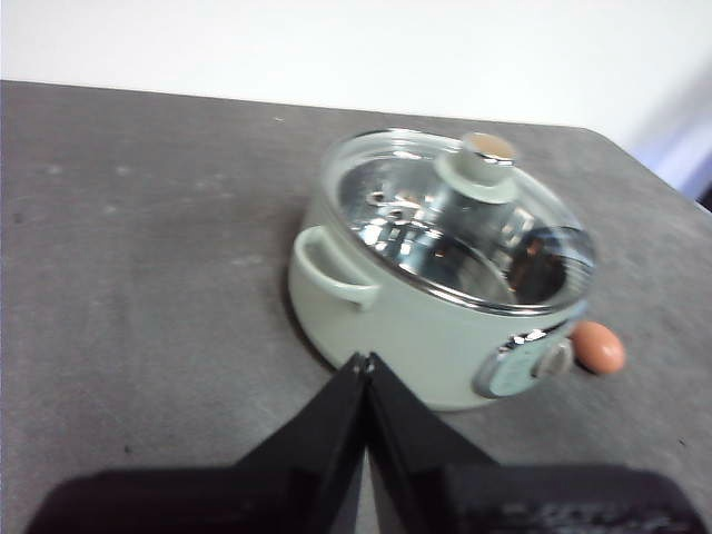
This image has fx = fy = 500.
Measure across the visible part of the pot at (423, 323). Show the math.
Actual size ≈ 22.2 cm
Edge pixels: (301, 231), (587, 303)
Apparent size = √((587 - 301)² + (303 - 231)²) = 295 px
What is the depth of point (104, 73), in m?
0.662
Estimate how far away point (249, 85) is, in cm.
75.4
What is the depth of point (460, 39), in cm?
83.7
